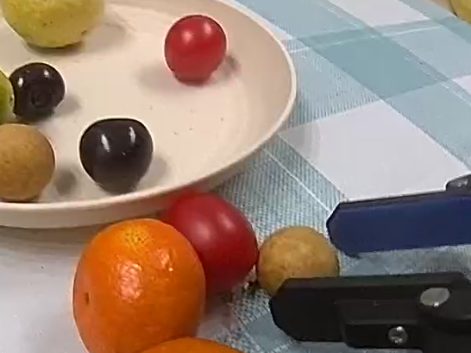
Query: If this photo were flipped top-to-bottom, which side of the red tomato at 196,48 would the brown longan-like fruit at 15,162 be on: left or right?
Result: left
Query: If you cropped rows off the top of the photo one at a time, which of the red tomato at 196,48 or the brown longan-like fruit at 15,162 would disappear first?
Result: the red tomato
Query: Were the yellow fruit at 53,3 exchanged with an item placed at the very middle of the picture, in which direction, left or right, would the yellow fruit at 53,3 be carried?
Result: right
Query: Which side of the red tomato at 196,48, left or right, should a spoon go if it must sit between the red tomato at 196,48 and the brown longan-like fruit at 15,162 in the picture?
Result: left
